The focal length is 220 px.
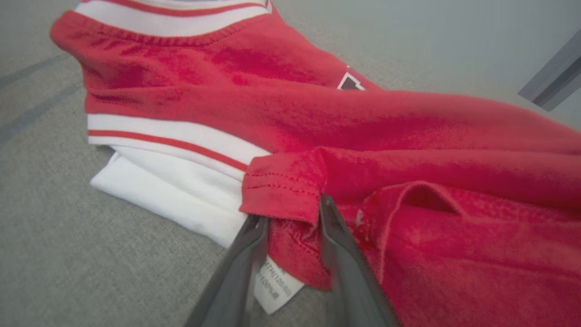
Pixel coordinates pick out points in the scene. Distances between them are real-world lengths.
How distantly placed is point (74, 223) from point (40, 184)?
0.044m

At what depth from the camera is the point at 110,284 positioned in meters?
0.104

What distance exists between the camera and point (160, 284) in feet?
0.341

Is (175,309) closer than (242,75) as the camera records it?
Yes

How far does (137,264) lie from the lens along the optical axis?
108 millimetres

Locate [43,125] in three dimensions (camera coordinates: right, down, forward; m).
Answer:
(-0.179, -0.041, 0.156)

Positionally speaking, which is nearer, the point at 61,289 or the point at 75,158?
the point at 61,289

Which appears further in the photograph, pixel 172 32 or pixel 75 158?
pixel 75 158

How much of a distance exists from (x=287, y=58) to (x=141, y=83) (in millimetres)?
79

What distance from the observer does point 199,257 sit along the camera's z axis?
0.356 ft

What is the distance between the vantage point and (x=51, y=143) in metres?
0.148

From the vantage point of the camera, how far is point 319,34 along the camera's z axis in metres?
0.246

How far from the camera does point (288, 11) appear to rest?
275 mm

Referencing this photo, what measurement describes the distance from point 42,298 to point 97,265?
2.9 cm

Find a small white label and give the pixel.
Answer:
(272, 284)

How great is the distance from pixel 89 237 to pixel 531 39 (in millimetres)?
659

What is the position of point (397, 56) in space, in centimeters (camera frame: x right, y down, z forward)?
(11.3, -13.1, 23.2)

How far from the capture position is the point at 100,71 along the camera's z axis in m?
0.111
